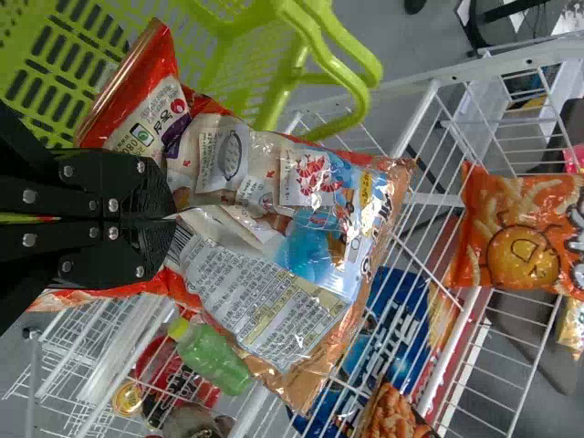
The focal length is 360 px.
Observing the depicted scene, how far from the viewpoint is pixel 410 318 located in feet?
1.589

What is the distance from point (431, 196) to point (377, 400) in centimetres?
39.2

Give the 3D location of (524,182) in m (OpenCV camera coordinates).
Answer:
(0.270, -0.041, 0.422)

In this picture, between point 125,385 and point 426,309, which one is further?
point 125,385

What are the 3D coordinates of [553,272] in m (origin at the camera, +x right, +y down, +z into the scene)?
(0.288, 0.062, 0.398)

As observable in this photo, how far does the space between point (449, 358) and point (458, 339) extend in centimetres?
3.6

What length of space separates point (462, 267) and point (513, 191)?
0.362 ft

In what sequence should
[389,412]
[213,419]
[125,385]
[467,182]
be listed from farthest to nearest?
[125,385] > [213,419] > [467,182] > [389,412]

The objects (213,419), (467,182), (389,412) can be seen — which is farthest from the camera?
(213,419)

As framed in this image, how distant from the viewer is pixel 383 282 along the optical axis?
51.3cm

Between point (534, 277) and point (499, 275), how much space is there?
35 mm

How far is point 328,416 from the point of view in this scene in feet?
1.488

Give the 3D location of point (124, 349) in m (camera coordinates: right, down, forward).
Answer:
(-0.355, 0.276, 0.738)

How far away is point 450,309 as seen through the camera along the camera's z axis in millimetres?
488

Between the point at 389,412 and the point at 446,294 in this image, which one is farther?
the point at 446,294

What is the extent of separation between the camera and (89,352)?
0.924 meters

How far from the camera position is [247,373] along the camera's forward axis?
55.4 centimetres

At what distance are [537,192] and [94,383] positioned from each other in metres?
0.860

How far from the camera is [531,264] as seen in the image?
0.407 metres

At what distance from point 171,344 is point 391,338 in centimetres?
36.0

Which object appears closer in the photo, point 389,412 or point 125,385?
point 389,412

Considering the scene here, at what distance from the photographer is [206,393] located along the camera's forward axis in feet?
2.019

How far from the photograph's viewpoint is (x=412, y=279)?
508 millimetres
